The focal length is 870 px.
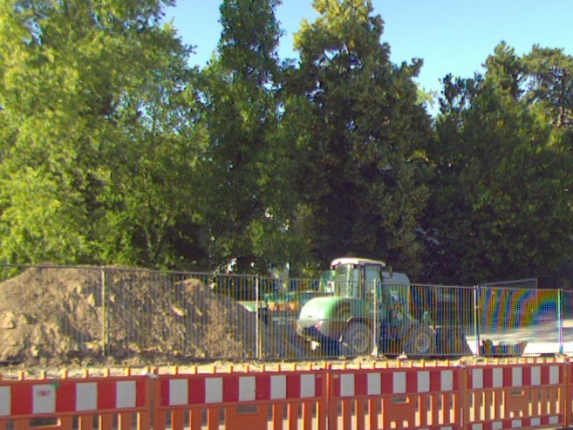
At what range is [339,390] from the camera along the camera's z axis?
984cm

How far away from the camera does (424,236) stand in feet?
159

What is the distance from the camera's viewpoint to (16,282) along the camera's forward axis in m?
19.2

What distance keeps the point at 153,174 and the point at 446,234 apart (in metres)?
29.0

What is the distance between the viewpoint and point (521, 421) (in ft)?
37.7

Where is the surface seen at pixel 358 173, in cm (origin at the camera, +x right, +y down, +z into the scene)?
(369, -199, 4430)

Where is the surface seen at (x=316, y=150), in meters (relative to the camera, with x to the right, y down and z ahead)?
(1.58, -3.07, 44.50)

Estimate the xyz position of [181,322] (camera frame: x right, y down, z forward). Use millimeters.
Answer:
(-2348, 2335, 19634)

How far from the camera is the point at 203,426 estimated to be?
11.5m

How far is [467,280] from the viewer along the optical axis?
45.0 meters

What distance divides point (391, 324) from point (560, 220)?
79.0ft

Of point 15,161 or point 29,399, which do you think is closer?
point 29,399

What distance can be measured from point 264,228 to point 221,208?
8.37ft

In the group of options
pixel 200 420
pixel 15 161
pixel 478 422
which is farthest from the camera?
pixel 15 161

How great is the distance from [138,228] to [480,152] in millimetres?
25909

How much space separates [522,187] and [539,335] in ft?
33.5

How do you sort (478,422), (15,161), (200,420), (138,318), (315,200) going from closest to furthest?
(478,422) < (200,420) < (138,318) < (15,161) < (315,200)

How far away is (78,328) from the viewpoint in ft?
59.6

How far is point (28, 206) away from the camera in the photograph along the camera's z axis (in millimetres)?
32417

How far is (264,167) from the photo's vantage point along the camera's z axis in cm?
4015

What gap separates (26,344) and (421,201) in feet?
95.4

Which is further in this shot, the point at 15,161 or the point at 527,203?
the point at 527,203

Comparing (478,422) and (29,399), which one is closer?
(29,399)
